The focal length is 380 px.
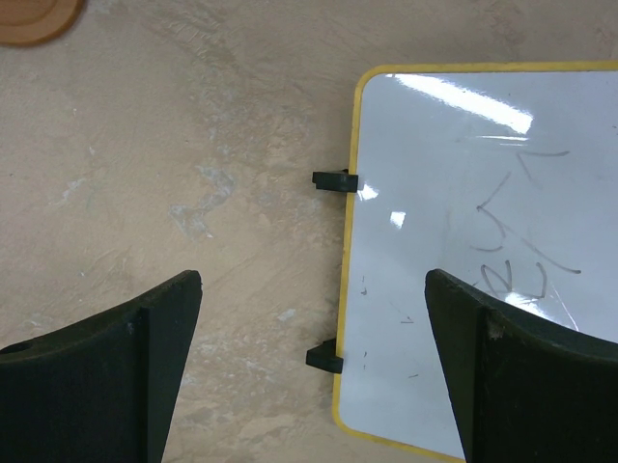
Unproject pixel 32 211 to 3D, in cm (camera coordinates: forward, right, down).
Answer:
(26.0, -19.7, -1.7)

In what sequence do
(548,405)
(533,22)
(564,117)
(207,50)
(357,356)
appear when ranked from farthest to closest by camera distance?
(533,22) → (357,356) → (207,50) → (564,117) → (548,405)

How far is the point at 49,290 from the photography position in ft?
0.90

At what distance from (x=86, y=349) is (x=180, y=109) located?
23.4 cm

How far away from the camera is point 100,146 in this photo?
0.26m

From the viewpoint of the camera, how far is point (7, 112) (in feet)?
0.81

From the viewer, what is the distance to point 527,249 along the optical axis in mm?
257

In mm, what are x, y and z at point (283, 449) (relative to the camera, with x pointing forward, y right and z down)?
(350, -30, 199)

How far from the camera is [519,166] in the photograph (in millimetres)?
250

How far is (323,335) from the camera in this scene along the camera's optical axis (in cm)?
33.7

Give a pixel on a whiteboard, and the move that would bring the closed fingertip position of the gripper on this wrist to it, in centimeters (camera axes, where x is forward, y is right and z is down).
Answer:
(463, 240), offset (12.0, 10.7, -1.3)

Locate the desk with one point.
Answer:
(194, 146)

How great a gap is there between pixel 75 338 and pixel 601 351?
0.10 metres

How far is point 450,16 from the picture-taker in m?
0.31

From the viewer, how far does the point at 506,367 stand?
87 mm

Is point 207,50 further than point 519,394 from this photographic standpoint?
Yes

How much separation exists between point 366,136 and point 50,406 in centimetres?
25.1

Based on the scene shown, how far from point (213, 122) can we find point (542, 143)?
0.23 meters
